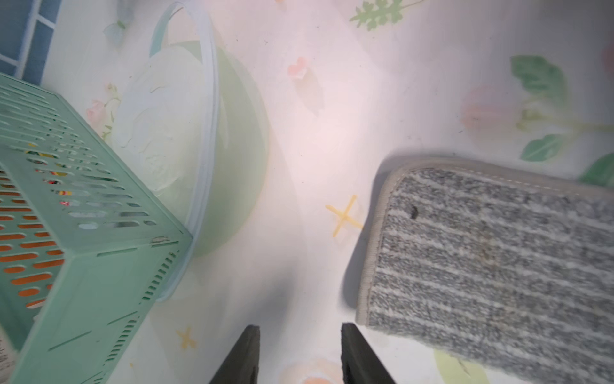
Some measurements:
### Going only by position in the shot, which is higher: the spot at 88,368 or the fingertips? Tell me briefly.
In the shot, the fingertips appear higher than the spot at 88,368.

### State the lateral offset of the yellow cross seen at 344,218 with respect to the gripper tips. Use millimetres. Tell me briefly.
About 31 millimetres right, I think.

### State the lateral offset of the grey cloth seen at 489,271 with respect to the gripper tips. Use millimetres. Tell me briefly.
About 115 millimetres right, I think.

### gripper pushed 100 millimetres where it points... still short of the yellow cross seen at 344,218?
No.

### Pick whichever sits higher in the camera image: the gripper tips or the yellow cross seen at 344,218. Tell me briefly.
In the camera image, the yellow cross seen at 344,218 appears higher than the gripper tips.

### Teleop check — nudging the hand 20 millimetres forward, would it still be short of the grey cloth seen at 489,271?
Yes.

